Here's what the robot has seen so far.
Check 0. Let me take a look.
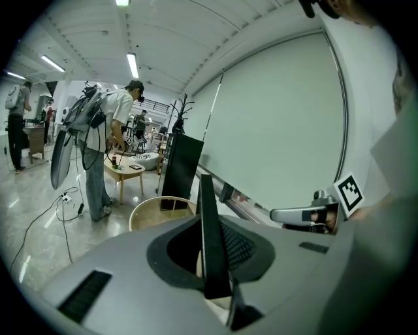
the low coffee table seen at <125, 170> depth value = 1057mm
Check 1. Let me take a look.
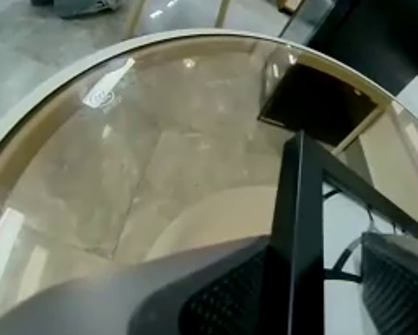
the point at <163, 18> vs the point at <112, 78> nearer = the point at <112, 78>
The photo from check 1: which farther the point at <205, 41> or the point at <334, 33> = the point at <334, 33>
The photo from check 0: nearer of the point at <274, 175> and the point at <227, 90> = the point at <274, 175>
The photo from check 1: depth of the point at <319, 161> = 106mm
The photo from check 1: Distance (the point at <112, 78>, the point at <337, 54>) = 638mm
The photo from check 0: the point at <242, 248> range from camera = 60mm
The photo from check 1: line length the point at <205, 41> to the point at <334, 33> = 510mm
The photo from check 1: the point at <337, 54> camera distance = 581mm
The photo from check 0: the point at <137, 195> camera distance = 1341mm
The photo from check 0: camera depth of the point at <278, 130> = 681mm
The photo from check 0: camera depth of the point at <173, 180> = 1196mm
